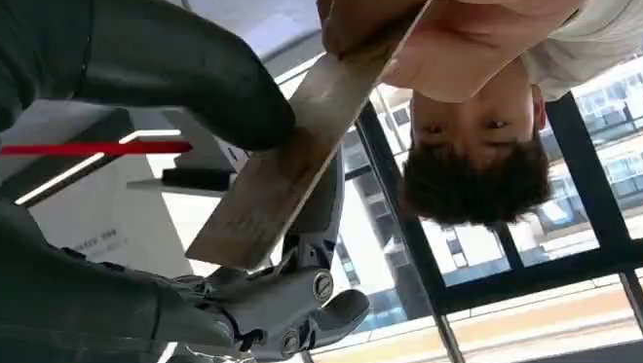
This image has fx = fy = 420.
Distance of the surface at (x=614, y=209) from the lens, in feet? Answer in a sentence.
The depth is 10.3 feet.

Distance of the surface at (x=571, y=148) from the lens, in feet? Answer in a sentence.
The depth is 10.6 feet.

Distance of the surface at (x=589, y=243) from the lens, in feet? Answer in a sentence.
The depth is 10.7 feet.

Distance of the surface at (x=600, y=130) from the lens, in feet? Answer in a sentence.
The depth is 10.5 feet.

Distance of the surface at (x=525, y=334) from the lens, in feet? Answer in a sentence.
The depth is 11.7 feet.

Distance of the surface at (x=417, y=348) from the lens, in feet? Answer in a sentence.
The depth is 12.9 feet.

The surface at (x=589, y=243) and the surface at (x=600, y=130): distance, in feet? Tell me briefly.
2.7 feet

